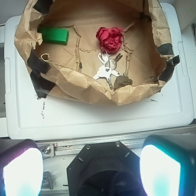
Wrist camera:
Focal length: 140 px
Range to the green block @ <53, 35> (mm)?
290 mm.
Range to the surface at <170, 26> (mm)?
329 mm.
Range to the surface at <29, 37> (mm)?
204 mm.
